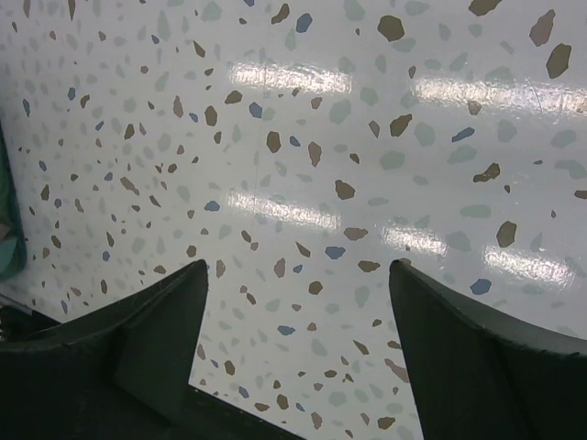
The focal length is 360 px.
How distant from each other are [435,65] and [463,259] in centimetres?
14.7

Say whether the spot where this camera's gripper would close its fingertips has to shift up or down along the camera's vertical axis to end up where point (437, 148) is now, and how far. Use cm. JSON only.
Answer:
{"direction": "up", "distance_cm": 7.6}

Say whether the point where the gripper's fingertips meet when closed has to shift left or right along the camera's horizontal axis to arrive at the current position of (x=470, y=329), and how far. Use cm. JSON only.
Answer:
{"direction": "right", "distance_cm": 3.9}

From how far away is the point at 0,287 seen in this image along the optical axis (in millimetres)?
575

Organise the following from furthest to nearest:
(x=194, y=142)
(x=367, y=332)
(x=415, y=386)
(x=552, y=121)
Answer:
(x=194, y=142), (x=367, y=332), (x=552, y=121), (x=415, y=386)

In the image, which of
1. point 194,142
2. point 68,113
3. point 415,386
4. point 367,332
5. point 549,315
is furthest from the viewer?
point 68,113

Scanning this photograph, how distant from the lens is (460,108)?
25.8cm

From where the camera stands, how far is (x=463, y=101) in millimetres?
256

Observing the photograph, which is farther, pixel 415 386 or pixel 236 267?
pixel 236 267

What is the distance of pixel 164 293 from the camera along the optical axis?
0.10m

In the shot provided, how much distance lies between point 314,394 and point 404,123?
0.28 metres

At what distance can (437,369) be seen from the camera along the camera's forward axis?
9.7 centimetres

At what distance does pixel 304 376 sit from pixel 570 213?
27.4 cm

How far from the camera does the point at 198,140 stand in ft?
1.17

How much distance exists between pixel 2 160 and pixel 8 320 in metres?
0.26

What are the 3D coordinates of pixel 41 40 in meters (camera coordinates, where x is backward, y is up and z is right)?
(-0.412, 0.214, -0.299)

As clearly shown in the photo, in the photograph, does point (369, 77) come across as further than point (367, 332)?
No

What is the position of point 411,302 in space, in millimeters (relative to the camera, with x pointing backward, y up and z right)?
(-120, -26, 37)

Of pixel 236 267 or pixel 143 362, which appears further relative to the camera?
pixel 236 267

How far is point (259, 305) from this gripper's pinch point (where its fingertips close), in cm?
23.6

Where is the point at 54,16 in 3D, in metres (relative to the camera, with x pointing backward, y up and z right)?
(-0.396, 0.232, -0.273)

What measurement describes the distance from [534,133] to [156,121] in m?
0.34

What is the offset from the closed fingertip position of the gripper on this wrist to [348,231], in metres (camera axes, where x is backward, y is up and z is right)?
(-0.165, 0.013, 0.043)

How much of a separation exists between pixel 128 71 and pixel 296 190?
0.727 ft

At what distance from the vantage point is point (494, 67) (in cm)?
24.4

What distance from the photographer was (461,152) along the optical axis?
265 mm

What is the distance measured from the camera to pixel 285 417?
393 millimetres
